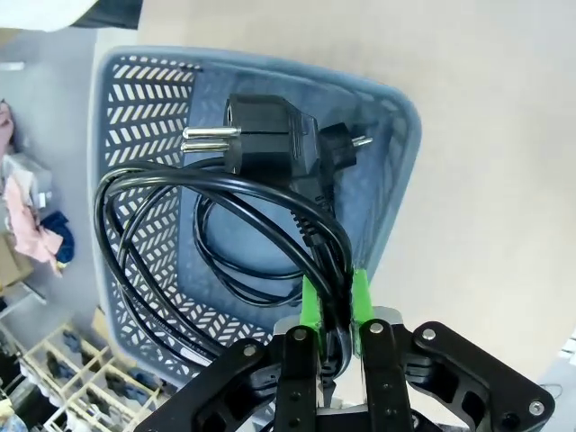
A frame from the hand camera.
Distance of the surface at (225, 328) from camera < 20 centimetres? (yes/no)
No
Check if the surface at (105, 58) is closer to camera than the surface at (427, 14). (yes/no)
Yes
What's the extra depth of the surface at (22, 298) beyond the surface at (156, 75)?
217.7 centimetres
